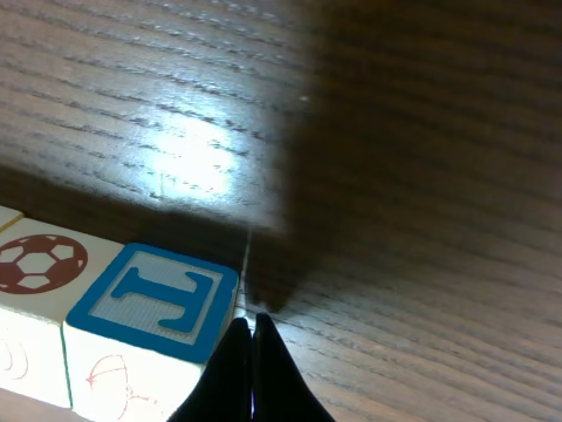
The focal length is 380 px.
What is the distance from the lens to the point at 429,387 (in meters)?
0.10

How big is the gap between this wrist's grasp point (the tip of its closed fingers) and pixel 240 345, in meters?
0.02

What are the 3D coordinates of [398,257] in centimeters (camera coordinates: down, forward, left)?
(1.0, 8.6, -2.5)

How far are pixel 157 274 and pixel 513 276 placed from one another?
0.255 feet

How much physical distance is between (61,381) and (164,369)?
0.03 metres

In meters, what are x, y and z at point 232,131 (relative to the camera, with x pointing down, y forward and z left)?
(-0.016, 0.077, 0.010)

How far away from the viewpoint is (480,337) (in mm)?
94

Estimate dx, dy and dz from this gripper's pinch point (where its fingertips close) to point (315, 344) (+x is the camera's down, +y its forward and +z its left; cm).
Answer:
(0.1, 0.8, -1.9)

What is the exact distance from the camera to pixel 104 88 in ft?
0.25

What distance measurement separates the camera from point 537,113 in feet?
0.23

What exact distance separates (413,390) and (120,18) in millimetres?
113

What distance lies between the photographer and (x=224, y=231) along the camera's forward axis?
0.292 feet

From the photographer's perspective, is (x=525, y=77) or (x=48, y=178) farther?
(x=48, y=178)

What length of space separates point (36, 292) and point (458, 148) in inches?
3.60

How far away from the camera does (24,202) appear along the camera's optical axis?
0.304ft

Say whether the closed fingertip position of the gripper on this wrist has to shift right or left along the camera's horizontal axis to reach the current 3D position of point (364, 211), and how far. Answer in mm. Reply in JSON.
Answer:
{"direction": "right", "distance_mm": 27}

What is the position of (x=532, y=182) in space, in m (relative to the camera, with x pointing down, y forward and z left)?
(-0.005, 0.075, -0.046)

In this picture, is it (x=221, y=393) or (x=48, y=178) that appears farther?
(x=48, y=178)

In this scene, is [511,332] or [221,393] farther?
[511,332]

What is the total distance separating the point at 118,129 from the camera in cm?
8.0

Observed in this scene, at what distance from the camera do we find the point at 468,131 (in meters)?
0.07

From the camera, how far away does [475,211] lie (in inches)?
3.10

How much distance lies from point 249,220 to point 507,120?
0.173 ft
